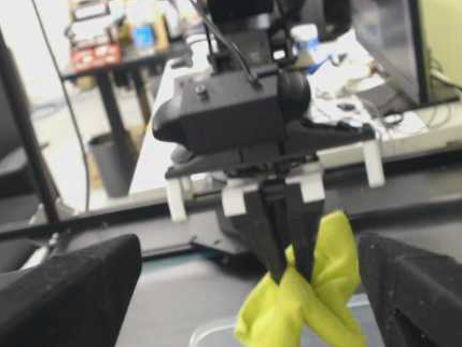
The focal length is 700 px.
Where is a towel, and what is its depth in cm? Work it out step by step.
Pixel: (298, 306)
Edges: (235, 321), (349, 309)
Size in the image = sqrt((349 - 235)**2 + (321 - 309)**2) = 115 px
Real size ~ 6.7 cm
Depth = focal length * real size / size in the image = 700 * 6.7 / 115 = 40.8 cm
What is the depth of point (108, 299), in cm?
14.5
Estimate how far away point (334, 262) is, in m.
0.42
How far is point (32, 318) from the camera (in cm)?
10.7
